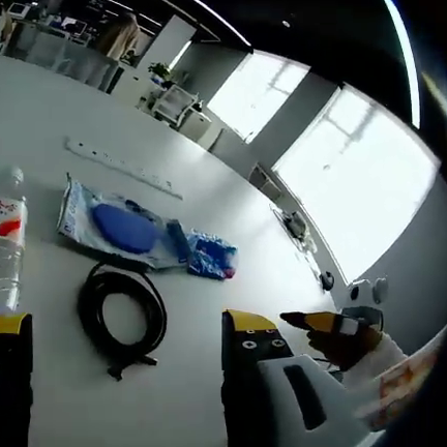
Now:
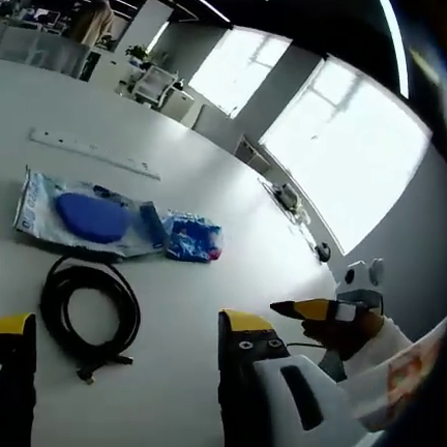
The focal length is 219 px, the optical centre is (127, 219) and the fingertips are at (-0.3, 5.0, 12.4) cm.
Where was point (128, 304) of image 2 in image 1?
[156, 311]
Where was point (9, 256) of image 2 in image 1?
[50, 257]
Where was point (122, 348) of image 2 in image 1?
[149, 349]
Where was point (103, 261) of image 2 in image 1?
[135, 270]
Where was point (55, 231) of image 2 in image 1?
[93, 237]
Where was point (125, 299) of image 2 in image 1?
[153, 306]
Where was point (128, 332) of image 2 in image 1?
[155, 335]
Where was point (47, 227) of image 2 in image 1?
[85, 233]
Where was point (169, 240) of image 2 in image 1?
[192, 256]
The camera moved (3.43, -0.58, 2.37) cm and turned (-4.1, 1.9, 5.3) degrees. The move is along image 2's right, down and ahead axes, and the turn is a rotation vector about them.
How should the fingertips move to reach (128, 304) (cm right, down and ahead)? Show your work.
Same point in image 1: (156, 311)
Lens distortion: too large to triangulate
Estimated depth ≈ 22.6 cm
Right of the camera ≈ 0.1 cm
Down from the camera ≈ 9.3 cm
Offset = (right, down, depth) - fingertips = (0.1, 9.3, 22.6) - (-0.3, 5.0, 12.4) = (0.4, 4.3, 10.2) cm
Would the fingertips close on that exact spot? no
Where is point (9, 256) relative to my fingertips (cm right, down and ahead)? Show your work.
Same point in image 1: (50, 257)
Lens distortion: too large to triangulate
Estimated depth ≈ 20.9 cm
Right of the camera ≈ -12.7 cm
Down from the camera ≈ 4.0 cm
Offset = (right, down, depth) - fingertips = (-12.7, 4.0, 20.9) - (-0.3, 5.0, 12.4) = (-12.4, -1.0, 8.5) cm
Would the fingertips close on that exact spot? no
